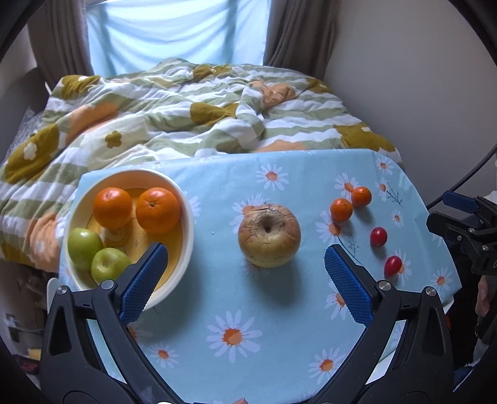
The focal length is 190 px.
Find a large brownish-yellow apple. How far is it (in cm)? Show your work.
Pixel: (269, 236)
Endpoints: (238, 244), (299, 227)
Apparent span = √((299 − 238)² + (244 − 227)²) = 63 px
Actual span ≈ 6.7 cm
Depth = focal length × actual span ÷ apparent span = 190 × 6.7 ÷ 63 = 20.2 cm
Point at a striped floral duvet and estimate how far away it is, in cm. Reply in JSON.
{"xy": [186, 112], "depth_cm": 62.2}
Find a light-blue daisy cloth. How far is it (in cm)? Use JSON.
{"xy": [236, 311], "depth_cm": 19.3}
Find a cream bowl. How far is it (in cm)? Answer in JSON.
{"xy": [183, 199], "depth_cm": 23.0}
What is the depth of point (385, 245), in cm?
25.7
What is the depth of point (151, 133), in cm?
59.3
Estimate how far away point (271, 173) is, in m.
0.32
